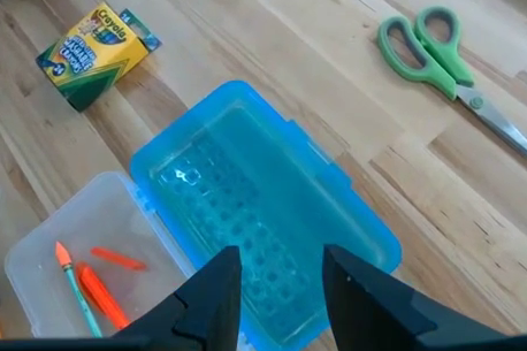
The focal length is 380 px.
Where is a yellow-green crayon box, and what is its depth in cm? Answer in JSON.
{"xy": [109, 40], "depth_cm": 39.1}
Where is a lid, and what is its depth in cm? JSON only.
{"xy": [242, 184], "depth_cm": 34.6}
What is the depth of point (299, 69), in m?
0.375
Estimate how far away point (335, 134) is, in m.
0.348
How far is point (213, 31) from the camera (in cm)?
40.7
